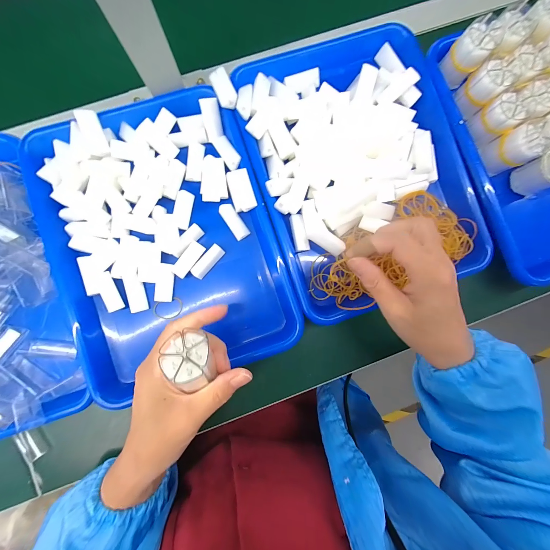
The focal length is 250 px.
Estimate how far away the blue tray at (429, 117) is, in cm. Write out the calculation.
Opposite edges: (269, 56), (364, 313)
Real size ~ 33.2 cm
Size in the image = sqrt((364 - 269)**2 + (313 - 56)**2) = 274 px
Distance = focal length * real size / size in the image = 250 * 33.2 / 274 = 30.3 cm
